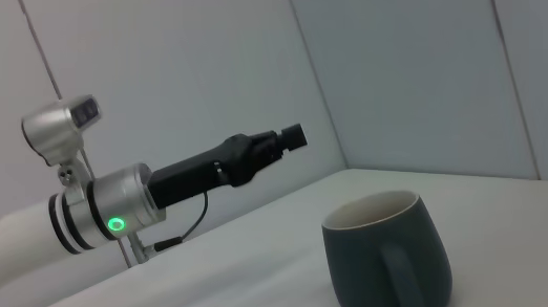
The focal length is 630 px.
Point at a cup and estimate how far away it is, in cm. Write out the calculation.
Pixel: (385, 254)
Opposite edges: (333, 283), (442, 247)
Span in pixels = sqrt((442 - 333)^2 + (283 - 247)^2) = 115 px
Real span ≈ 8.9 cm
Depth = focal length * real span / span in pixels = 630 * 8.9 / 115 = 48.8 cm
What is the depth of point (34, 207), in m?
0.582
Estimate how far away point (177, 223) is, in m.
0.927
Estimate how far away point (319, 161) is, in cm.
102.0
